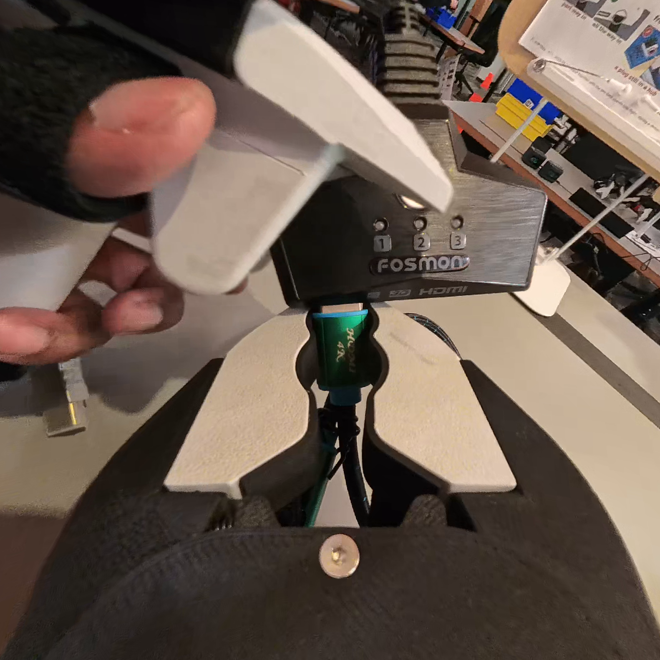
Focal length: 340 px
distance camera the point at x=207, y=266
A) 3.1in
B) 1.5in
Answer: A
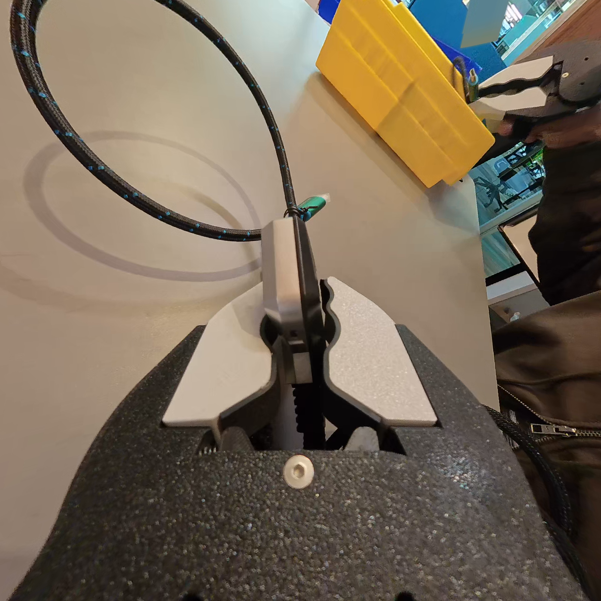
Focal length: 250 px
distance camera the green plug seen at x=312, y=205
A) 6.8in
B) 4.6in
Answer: A
